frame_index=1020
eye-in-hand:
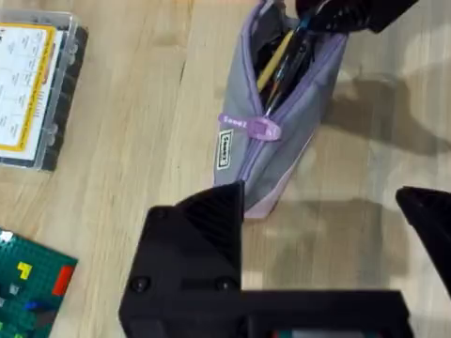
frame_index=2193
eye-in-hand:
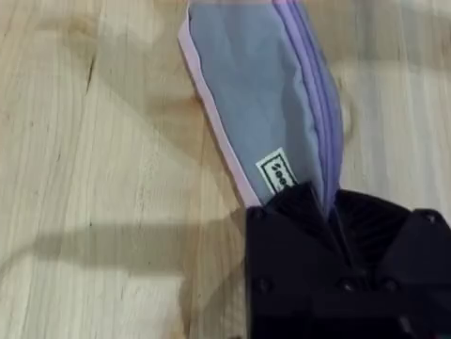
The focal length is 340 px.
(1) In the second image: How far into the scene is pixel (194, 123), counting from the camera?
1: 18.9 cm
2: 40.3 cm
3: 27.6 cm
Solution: 3
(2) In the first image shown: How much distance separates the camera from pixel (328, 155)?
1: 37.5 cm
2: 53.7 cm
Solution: 1
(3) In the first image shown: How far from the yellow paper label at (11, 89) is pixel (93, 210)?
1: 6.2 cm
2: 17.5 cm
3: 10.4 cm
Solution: 2
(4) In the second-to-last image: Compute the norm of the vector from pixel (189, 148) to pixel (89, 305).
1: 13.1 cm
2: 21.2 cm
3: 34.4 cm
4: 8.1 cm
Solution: 2
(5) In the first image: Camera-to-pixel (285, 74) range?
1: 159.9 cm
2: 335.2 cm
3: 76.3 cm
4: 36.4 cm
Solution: 4
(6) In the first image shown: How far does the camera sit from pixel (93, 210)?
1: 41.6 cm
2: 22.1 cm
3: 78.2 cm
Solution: 1
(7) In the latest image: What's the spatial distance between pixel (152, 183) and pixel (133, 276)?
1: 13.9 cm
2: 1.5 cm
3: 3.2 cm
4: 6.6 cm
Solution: 4
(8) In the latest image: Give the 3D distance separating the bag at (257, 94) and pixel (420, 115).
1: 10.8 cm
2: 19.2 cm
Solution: 2
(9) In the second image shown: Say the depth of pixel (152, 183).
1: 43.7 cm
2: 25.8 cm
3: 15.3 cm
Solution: 2
